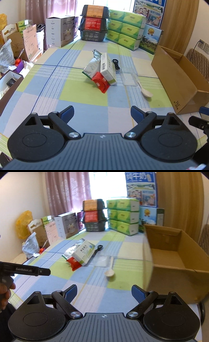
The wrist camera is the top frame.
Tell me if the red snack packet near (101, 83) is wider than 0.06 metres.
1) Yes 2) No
2
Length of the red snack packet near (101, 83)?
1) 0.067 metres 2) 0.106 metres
1
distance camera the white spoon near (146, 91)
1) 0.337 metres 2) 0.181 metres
1
